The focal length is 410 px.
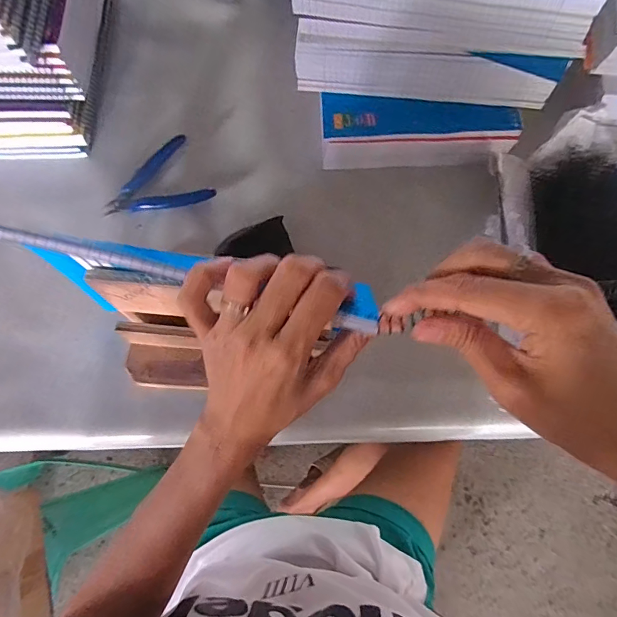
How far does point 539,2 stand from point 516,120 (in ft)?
0.326

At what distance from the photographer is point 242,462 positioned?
10.52 inches

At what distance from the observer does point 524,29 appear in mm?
377

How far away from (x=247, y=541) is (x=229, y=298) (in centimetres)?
33.3

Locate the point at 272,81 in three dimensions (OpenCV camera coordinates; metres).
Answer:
(-0.044, -0.263, 0.499)

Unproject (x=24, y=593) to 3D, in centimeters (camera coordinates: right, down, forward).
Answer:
(-36.9, 37.0, 48.3)

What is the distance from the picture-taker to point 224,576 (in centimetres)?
34.2

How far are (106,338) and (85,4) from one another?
342 mm

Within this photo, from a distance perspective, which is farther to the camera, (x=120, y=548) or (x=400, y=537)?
(x=400, y=537)

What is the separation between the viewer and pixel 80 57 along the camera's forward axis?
42.7cm

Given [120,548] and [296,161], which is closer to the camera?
[120,548]

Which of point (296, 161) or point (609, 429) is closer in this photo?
point (609, 429)

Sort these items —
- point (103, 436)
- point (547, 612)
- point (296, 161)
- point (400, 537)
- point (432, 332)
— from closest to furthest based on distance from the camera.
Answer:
point (432, 332) → point (103, 436) → point (296, 161) → point (400, 537) → point (547, 612)

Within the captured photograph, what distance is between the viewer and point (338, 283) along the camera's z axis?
21.8 cm

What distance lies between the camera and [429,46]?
40.3 centimetres

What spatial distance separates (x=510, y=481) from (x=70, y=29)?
4.274 feet

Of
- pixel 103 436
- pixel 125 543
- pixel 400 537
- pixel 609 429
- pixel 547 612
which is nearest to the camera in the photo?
pixel 609 429

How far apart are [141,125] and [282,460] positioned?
2.958 feet

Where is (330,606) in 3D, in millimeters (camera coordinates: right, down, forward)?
(15, 212, 276)

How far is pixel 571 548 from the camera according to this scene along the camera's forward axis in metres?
1.062

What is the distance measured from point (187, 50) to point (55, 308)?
357 mm

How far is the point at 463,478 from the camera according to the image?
3.723 feet

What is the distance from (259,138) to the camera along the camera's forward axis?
479 mm
